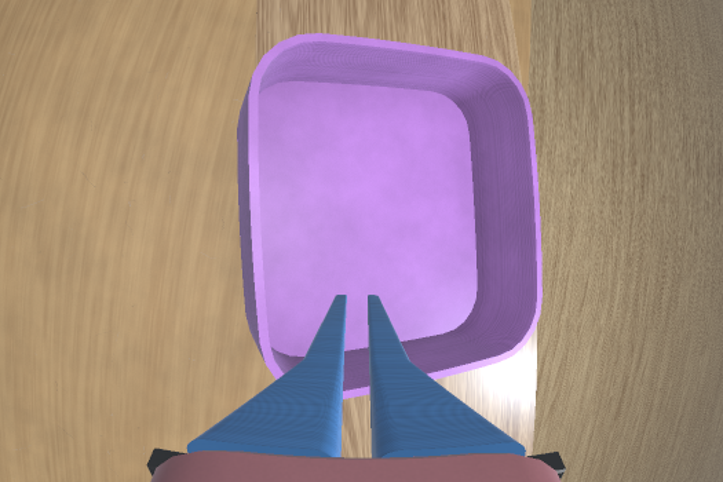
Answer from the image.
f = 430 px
(1) Is the bin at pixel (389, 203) still farther away than 100 mm along the line the tool tip is pointing?
a. No
b. Yes
Solution: b
(2) what's the side-to-side gap from the fingers to the bin
a. 24 mm right
b. 24 mm left
Solution: a
(3) Gripper-to-spot at pixel (86, 411) alignment offset, please.
a. 214 mm right, 143 mm down
b. 214 mm right, 143 mm up
c. 214 mm left, 143 mm down
d. 214 mm left, 143 mm up
Solution: c
(4) What's the approach-axis offset to the spot at pixel (86, 411) from the fingertips?
a. 15 mm
b. 29 mm
c. 55 mm
Solution: c
